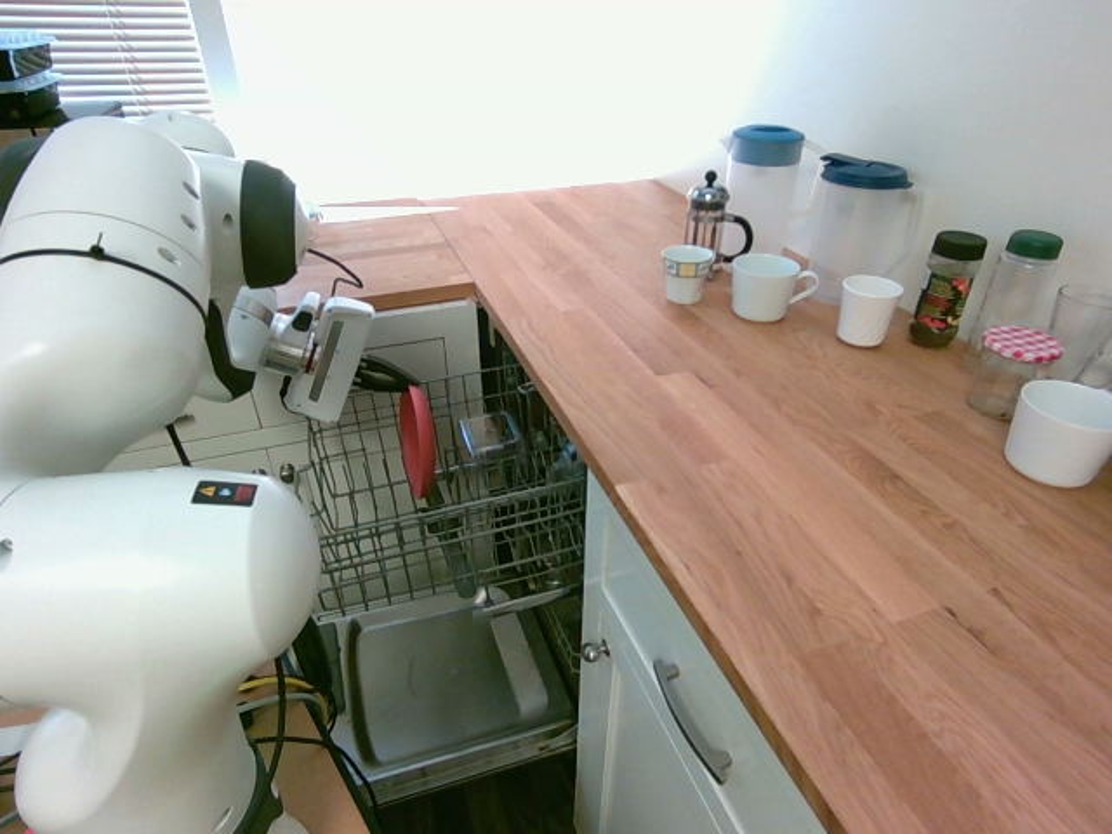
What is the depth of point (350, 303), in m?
1.00
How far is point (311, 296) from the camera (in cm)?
99.2
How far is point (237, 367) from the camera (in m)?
0.86
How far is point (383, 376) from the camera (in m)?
1.06
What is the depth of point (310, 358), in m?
1.01
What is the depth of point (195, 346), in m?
0.77
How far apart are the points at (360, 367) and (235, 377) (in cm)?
21.6
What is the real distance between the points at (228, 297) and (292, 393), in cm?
20.9
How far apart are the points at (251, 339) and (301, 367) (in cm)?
13.6
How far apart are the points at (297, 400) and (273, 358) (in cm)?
8.9
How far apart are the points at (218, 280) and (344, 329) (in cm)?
29.0
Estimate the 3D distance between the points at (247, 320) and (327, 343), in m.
0.15
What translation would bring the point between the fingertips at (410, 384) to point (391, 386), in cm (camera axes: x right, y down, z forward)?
-2.7, 0.4, -1.7
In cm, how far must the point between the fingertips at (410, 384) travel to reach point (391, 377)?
3.6
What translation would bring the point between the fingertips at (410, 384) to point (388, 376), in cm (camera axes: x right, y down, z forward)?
-3.0, -1.2, -2.6
